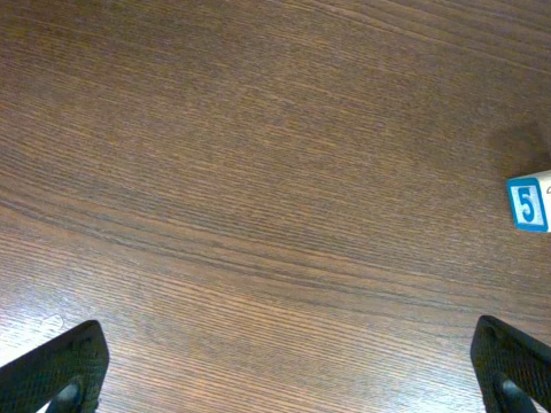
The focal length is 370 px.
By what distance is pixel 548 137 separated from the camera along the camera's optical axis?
0.707ft

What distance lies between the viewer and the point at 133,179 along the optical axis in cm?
22.9

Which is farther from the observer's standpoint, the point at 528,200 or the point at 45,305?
the point at 45,305

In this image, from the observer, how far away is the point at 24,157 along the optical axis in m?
0.23

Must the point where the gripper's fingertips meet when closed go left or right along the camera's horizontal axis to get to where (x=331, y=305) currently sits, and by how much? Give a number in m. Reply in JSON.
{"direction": "right", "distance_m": 0.030}

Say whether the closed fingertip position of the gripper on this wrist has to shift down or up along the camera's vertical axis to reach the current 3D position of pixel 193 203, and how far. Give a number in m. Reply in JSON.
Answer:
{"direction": "up", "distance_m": 0.036}

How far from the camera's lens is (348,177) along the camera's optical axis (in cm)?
22.2

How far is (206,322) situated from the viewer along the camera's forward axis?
22.7cm

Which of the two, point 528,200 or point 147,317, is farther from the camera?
point 147,317

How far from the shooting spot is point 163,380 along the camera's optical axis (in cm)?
22.9

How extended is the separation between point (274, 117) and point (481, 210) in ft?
0.45

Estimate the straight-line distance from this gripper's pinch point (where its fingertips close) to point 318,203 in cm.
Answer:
13.5

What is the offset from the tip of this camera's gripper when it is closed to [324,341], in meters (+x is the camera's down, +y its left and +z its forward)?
(0.048, -0.026, 0.129)

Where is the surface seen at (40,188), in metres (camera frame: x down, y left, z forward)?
(-0.011, 0.142, 0.231)

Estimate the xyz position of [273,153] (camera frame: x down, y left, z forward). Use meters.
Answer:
(-0.032, 0.001, 0.224)

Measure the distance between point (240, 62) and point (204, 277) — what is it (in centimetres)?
13.1

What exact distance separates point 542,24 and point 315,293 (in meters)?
0.21

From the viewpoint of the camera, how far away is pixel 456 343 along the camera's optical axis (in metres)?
0.22

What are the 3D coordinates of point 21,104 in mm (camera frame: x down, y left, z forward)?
(-62, 154, 232)

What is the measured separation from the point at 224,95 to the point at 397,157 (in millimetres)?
110

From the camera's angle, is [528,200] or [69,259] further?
[69,259]

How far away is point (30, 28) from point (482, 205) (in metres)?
0.29

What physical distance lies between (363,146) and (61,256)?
0.638ft

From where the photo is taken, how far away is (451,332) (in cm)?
22.0

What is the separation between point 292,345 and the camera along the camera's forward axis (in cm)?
22.5
